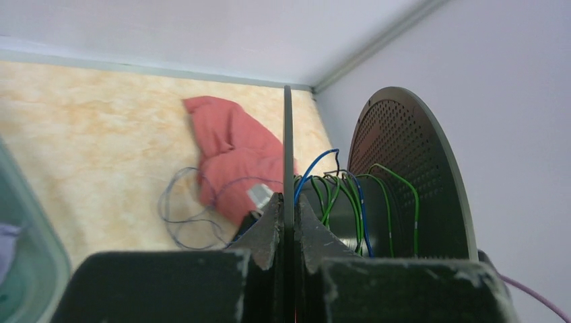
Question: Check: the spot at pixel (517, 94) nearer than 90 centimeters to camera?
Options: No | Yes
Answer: Yes

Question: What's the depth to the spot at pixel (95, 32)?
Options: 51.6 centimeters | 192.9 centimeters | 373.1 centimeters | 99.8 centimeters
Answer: 51.6 centimeters

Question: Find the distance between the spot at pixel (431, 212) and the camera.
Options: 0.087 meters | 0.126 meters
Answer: 0.126 meters

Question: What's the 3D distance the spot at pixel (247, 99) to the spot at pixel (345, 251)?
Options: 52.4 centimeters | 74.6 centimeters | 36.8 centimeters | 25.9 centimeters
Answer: 74.6 centimeters

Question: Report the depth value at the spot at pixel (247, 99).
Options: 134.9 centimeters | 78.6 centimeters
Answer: 78.6 centimeters

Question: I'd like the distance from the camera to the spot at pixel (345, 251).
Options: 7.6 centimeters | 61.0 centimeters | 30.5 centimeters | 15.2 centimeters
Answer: 7.6 centimeters

